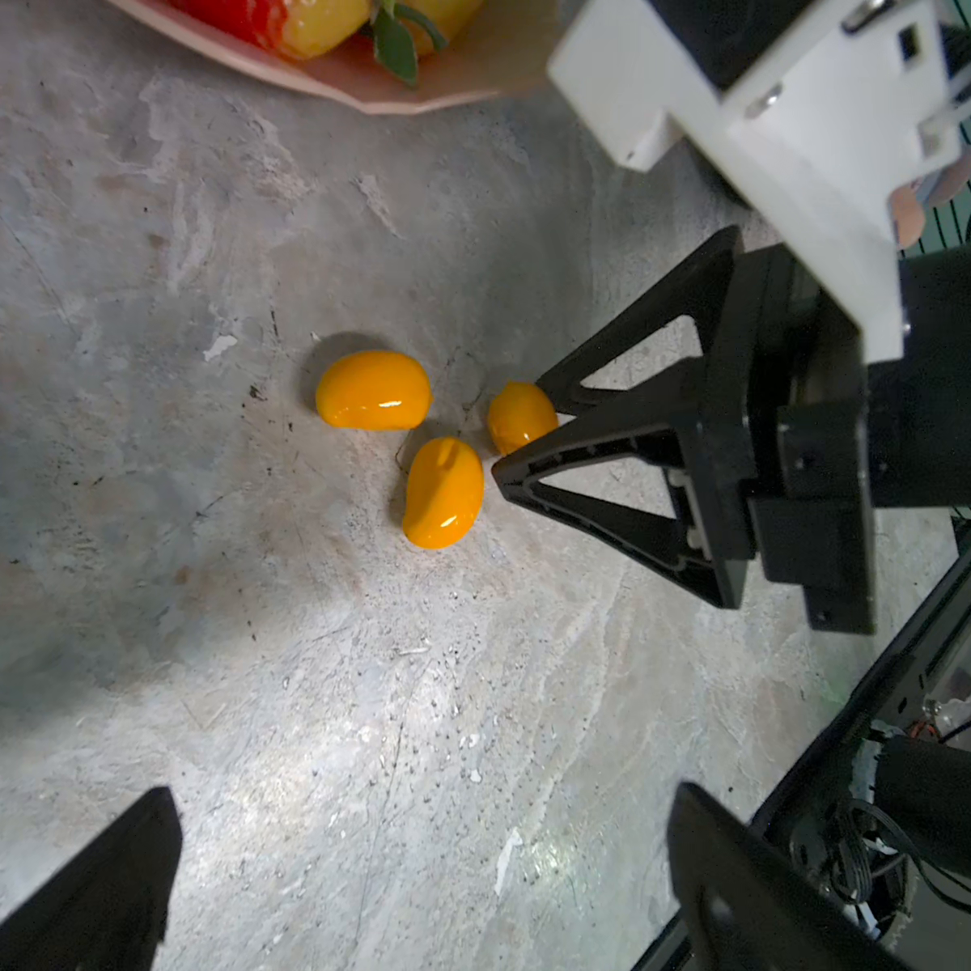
Depth-wise, along the approach, the fruit bowl at (493, 58) lies in front of the fingers by 5.1 in.
Relative to the jaws and in their own frame, the small yellow-orange oval fruit at (445, 490) is 0.3 in right, 0.2 in up and 4.1 in forward.
Relative to where the gripper currently aims, the fruit bowl at (493, 58) lies 0.8 in right and 4.8 in up.
